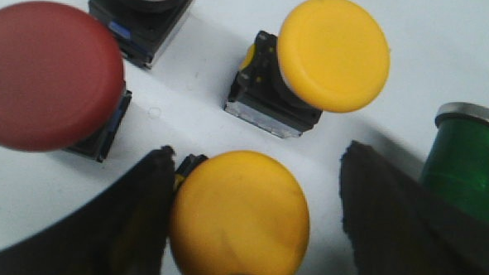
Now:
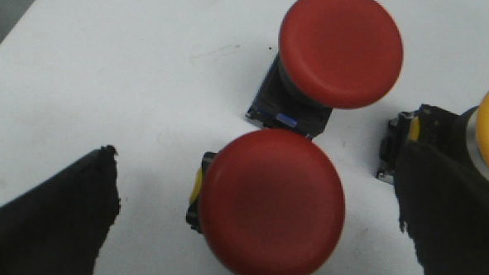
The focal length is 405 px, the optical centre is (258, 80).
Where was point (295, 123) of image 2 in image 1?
[129, 34]
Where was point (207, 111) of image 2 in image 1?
hidden
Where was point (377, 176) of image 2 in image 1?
[225, 107]
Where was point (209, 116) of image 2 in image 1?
hidden
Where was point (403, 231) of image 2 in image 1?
hidden
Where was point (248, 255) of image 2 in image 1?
out of view
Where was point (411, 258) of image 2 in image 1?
hidden
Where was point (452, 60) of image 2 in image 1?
hidden
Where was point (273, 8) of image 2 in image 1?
out of view
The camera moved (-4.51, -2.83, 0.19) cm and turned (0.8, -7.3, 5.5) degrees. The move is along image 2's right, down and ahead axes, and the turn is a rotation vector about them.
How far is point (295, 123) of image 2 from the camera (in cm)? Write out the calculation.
Same point in image 1: (129, 34)
Lens distortion: small
With the camera's turn undone = (129, 34) rotated by (-0.8, 7.3, -5.5) degrees = (181, 51)
Shift in x = 181 - 295 = -114 px
Pixels from centre = 181 - 258 = -77 px
Depth = (focal length * move right - pixels from centre * move ahead) / shift = (405 * (-4.51) - (-77) * 0.19) / (-114) = (-1826.55 - (-14.63)) / (-114) = -1811.92 / (-114) = 15.9 cm
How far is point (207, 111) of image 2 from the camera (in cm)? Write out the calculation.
Same point in image 1: hidden, so can't triangulate
Estimated depth ~ 18.5 cm
